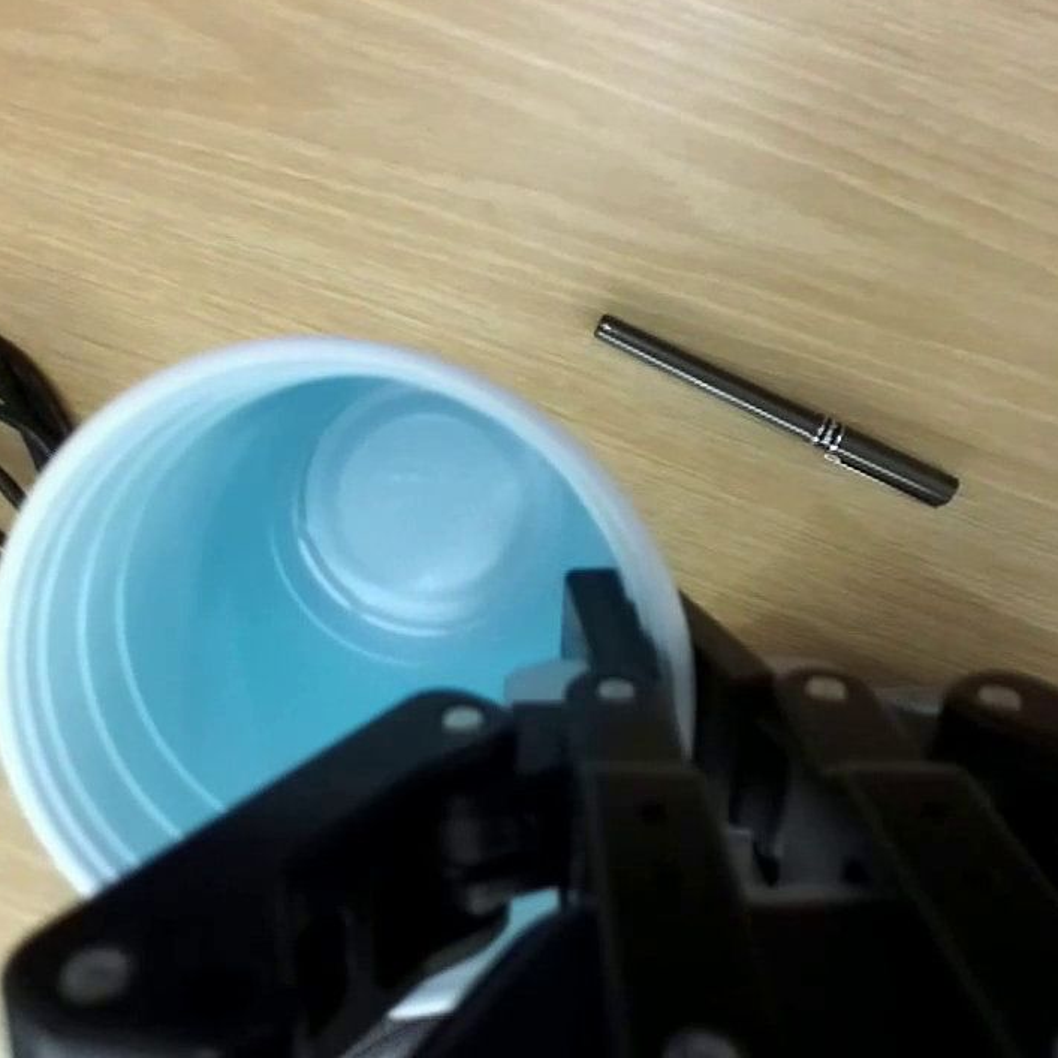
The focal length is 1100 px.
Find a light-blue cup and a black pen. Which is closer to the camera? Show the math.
Light-blue cup: at (178, 609), depth ~ 20.7 cm
Black pen: at (777, 409), depth ~ 38.3 cm
Comparison: 20.7 < 38.3
Answer: light-blue cup
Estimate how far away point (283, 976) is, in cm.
8.7
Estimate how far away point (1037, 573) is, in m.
0.39
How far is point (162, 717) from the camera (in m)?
0.20
